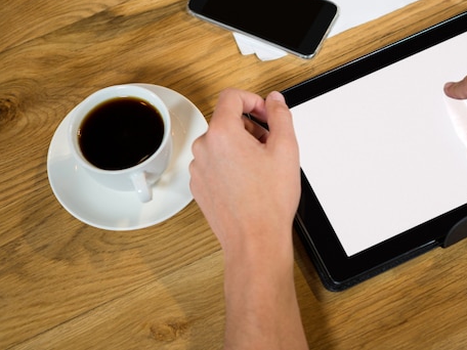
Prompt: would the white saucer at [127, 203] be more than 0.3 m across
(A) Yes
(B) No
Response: B

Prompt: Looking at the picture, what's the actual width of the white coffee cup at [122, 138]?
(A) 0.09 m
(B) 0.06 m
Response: A

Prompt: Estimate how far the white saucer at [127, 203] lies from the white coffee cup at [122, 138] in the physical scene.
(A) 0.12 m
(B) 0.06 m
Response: B

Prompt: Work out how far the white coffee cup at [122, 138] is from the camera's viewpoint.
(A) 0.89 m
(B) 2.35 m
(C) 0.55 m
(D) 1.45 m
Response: A

